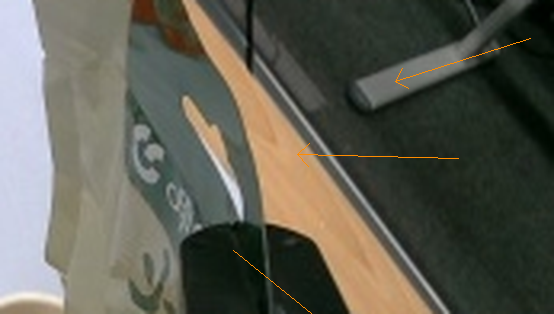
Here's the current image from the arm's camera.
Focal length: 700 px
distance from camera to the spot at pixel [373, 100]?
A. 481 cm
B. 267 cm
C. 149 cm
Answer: C
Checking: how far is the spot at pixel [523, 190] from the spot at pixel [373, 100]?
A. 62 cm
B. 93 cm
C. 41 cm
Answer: C
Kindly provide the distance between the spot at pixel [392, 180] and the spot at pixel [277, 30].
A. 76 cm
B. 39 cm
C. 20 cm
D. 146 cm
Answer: B
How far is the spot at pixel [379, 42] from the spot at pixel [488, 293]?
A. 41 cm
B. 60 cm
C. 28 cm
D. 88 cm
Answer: B
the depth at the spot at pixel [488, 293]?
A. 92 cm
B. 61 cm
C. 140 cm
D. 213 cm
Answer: C
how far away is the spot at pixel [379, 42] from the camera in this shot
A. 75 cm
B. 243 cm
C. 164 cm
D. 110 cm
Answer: C
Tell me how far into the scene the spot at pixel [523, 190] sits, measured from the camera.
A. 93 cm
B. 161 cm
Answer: B
